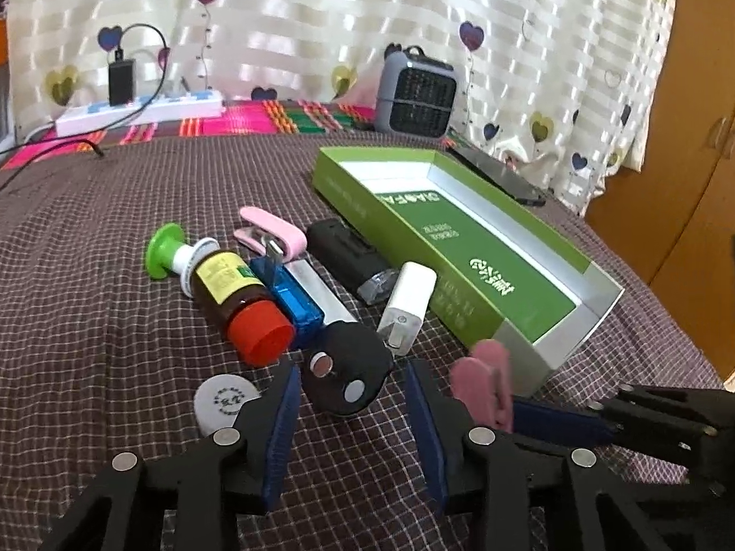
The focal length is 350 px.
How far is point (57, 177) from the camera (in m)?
0.243
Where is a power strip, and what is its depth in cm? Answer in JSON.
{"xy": [204, 103], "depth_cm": 41.1}
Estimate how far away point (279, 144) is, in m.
0.375
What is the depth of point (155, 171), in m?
0.280
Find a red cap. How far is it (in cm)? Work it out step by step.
Pixel: (261, 333)
Opposite edges: (238, 352), (283, 315)
Apparent size = √((283 - 238)² + (352 - 315)²) = 58 px
Real size ≈ 2.6 cm
Depth = focal length · real size / apparent size = 350 · 2.6 / 58 = 15.7 cm
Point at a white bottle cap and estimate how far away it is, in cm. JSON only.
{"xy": [220, 397], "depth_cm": 12.4}
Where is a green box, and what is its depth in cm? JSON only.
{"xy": [515, 282], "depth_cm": 25.0}
